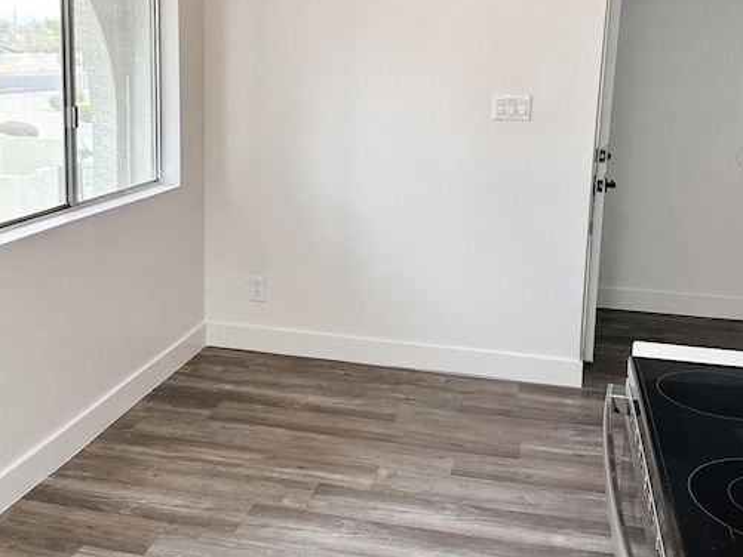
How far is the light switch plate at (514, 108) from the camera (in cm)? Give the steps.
Edge pixels: (491, 108), (532, 108)
Real span ~ 18.5 cm
Apparent span = 532 - 491 = 41 px
Focal length ~ 870 px
Distance from the camera = focal length * real span / apparent span = 870 * 18.5 / 41 = 392.6 cm
